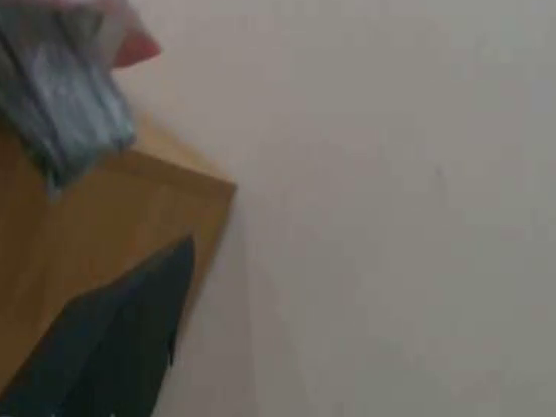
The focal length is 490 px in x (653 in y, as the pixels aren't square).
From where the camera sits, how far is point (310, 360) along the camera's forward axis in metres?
0.473

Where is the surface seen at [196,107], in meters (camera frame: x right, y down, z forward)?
(-0.083, -0.081, 0.535)

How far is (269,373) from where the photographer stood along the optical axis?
1.597 ft

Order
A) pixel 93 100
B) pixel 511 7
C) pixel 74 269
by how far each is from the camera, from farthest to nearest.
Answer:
1. pixel 511 7
2. pixel 74 269
3. pixel 93 100

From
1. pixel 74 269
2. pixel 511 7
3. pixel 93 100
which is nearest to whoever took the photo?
pixel 93 100

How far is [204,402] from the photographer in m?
0.509

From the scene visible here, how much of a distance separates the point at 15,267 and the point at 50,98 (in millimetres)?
109

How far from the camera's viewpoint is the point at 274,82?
50.6 centimetres

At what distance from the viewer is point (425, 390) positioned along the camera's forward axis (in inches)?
17.02

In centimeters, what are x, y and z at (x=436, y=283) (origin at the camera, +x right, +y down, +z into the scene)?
(14.6, 5.2, 43.5)

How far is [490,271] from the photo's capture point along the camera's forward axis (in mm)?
418

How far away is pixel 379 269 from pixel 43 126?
1.001ft

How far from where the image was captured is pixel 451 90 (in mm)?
442

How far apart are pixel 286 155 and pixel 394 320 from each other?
0.161m

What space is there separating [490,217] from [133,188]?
299 mm

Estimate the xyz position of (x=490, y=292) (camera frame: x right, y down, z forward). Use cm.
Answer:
(19.0, 5.7, 41.7)

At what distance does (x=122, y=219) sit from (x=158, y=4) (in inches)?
10.21

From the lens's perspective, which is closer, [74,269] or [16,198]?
[16,198]

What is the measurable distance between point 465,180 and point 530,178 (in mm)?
57

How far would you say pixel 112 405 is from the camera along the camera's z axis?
0.093 m

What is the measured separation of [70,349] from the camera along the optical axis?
0.089 meters

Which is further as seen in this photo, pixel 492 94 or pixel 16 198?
pixel 492 94
